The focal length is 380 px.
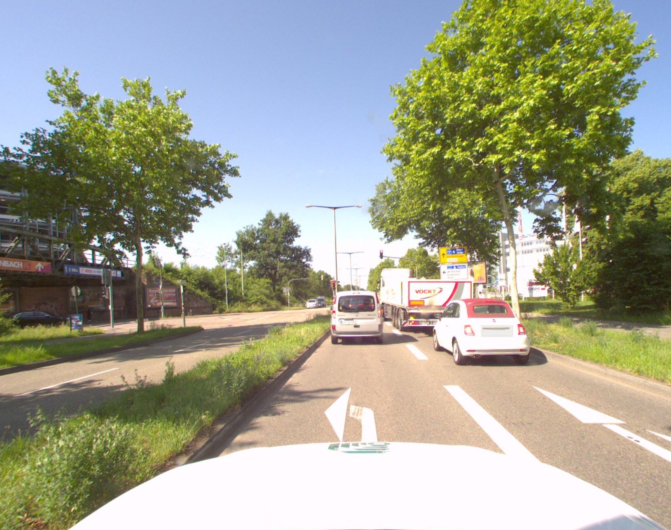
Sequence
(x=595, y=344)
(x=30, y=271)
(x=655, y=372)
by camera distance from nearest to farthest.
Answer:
(x=655, y=372)
(x=595, y=344)
(x=30, y=271)

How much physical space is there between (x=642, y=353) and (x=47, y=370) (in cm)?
1469

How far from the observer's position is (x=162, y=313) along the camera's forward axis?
146ft

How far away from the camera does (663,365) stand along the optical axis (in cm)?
570

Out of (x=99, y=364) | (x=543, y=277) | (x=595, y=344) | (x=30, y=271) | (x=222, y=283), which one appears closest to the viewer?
(x=595, y=344)

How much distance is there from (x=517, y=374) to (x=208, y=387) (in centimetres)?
555

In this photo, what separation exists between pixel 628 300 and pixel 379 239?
1672 centimetres

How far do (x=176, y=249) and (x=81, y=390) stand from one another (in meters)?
17.8

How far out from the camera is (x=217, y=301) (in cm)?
5756

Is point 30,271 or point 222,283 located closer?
point 30,271

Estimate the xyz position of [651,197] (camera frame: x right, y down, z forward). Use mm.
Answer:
(39688, -8318, 46905)

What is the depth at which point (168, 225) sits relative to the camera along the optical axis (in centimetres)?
2336

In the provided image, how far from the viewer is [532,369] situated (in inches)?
297

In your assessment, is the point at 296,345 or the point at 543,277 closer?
the point at 296,345

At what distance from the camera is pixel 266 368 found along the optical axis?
6.78 metres

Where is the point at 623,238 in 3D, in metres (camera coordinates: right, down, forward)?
(13.45, -1.21, 17.31)

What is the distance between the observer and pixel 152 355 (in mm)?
12784

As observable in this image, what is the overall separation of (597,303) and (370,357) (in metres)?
18.6

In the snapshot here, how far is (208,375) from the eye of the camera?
6.51 meters

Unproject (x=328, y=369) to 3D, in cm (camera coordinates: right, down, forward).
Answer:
(-14, 224, 813)

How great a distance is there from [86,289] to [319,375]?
50.1 meters

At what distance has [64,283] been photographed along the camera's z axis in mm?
48048

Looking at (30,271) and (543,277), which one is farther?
(30,271)
